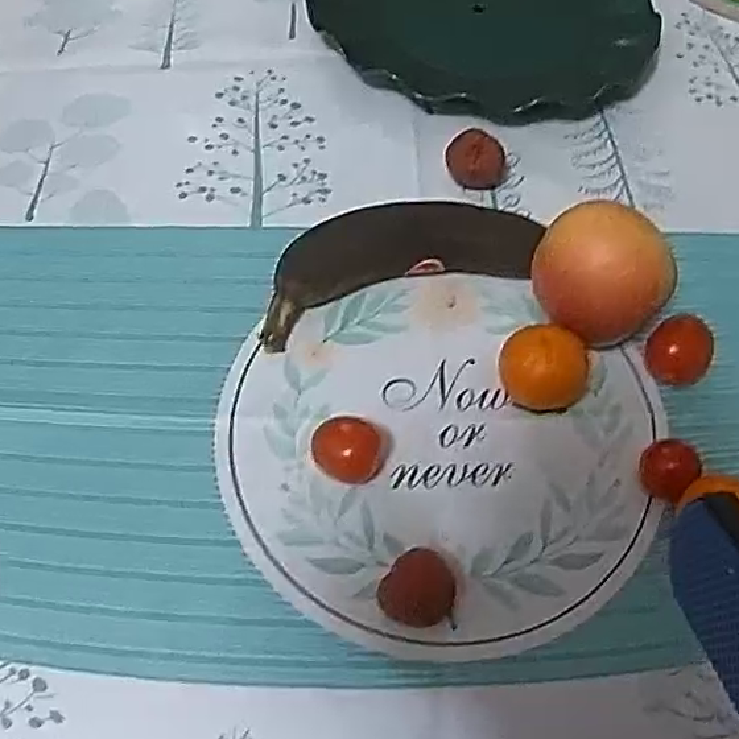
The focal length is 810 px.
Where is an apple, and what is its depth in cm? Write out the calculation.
Location: (601, 275)
Endpoints: (564, 329), (641, 214)
Span in pixels = √((641 - 564)² + (329 - 214)²) = 138 px
Real span ≈ 6.1 cm
Distance = focal length · real span / span in pixels = 810 · 6.1 / 138 = 35.8 cm
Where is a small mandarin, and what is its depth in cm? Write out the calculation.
Location: (541, 367)
Endpoints: (546, 323), (546, 412)
Span in pixels = 412 - 323 = 89 px
Real span ≈ 3.8 cm
Distance = focal length · real span / span in pixels = 810 · 3.8 / 89 = 34.6 cm
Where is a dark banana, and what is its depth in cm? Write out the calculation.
Location: (393, 252)
Endpoints: (271, 295), (528, 219)
Span in pixels = √((528 - 271)² + (295 - 219)²) = 268 px
Real span ≈ 12.9 cm
Distance = focal length · real span / span in pixels = 810 · 12.9 / 268 = 39.0 cm
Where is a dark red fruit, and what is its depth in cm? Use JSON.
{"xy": [416, 589], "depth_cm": 28.6}
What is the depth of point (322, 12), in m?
0.502
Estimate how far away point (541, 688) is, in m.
0.281
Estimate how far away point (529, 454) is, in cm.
34.3
